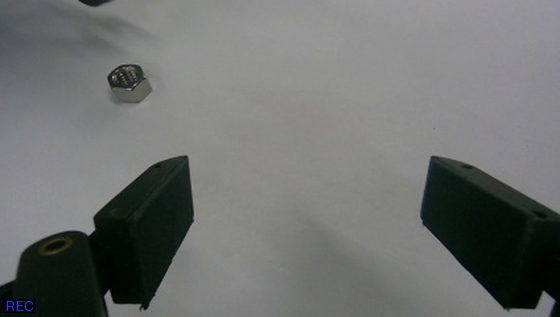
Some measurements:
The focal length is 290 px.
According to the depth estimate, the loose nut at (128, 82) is 167 mm from the camera.
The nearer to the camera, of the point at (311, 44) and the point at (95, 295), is the point at (95, 295).
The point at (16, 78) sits 182 mm from the camera.
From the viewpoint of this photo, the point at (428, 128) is 171 mm away.
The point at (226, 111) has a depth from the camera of 173 mm.
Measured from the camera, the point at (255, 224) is 139 mm away.
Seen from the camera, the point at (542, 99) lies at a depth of 186 mm.
